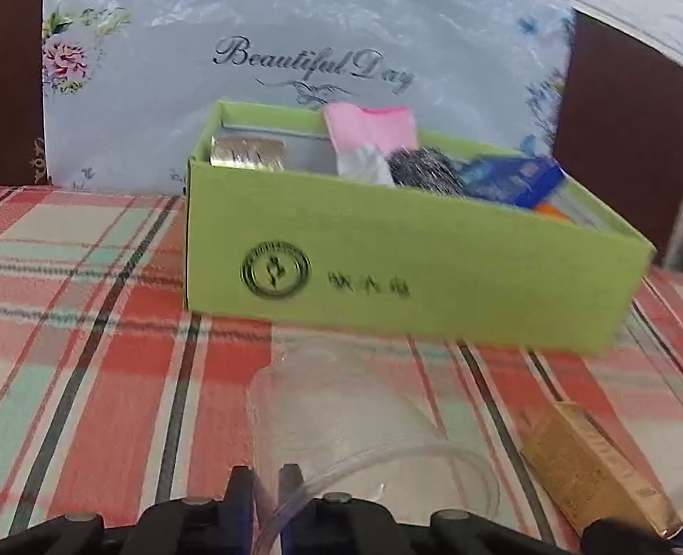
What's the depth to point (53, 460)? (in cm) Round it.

17 centimeters

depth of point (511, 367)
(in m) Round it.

0.30 meters

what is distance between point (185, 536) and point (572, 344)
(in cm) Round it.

30 centimeters

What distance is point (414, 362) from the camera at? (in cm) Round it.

28 centimeters

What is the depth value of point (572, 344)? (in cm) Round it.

32 centimeters

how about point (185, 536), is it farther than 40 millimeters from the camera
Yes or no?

Yes

